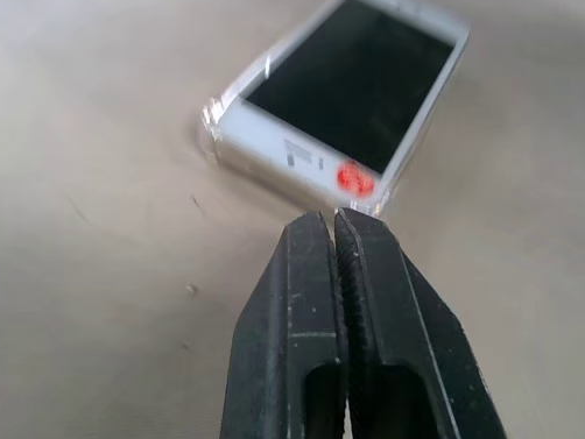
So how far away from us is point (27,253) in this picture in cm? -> Depth: 9.5 cm.
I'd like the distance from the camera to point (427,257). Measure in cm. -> 12.9 cm or so.
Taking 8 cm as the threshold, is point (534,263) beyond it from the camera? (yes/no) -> Yes.
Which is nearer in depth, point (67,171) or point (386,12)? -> Point (67,171) is closer.
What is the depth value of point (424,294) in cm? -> About 6.7 cm.
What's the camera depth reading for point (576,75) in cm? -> Maybe 22.2 cm.
